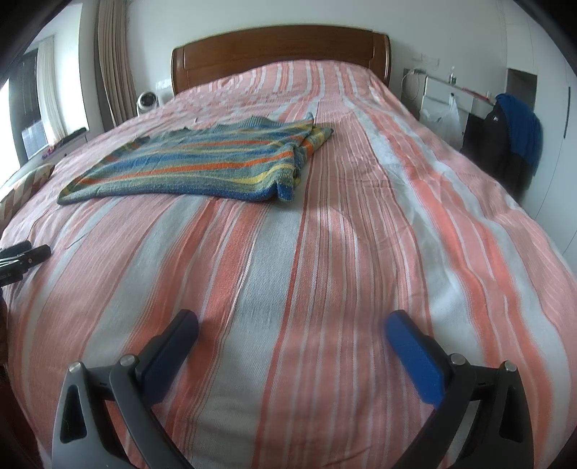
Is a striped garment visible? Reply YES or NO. YES
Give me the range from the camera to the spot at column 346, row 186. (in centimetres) 19.5 centimeters
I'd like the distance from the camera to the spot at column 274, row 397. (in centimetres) 8.0 centimeters
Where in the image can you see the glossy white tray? I don't see the glossy white tray anywhere in the frame.
